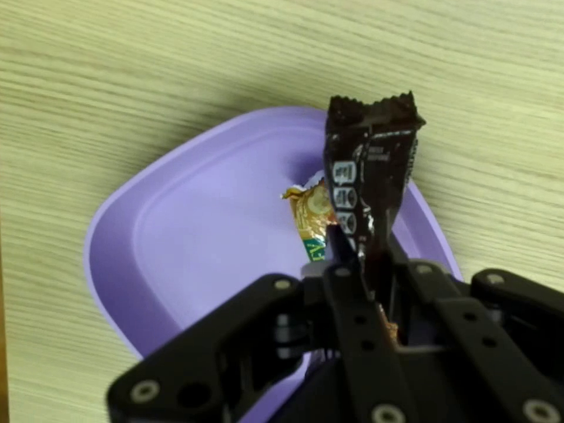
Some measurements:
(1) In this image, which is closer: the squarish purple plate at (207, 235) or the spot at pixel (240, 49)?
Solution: Of the squarish purple plate at (207, 235) and the spot at pixel (240, 49), the camera is closer to the spot at pixel (240, 49).
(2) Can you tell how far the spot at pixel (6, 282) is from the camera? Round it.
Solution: Seen from the camera, the spot at pixel (6, 282) lies at a depth of 28 cm.
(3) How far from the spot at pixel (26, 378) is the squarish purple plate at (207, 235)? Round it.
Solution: From the squarish purple plate at (207, 235) to the spot at pixel (26, 378) it is 19 cm.
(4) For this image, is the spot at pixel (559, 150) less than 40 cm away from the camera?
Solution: yep
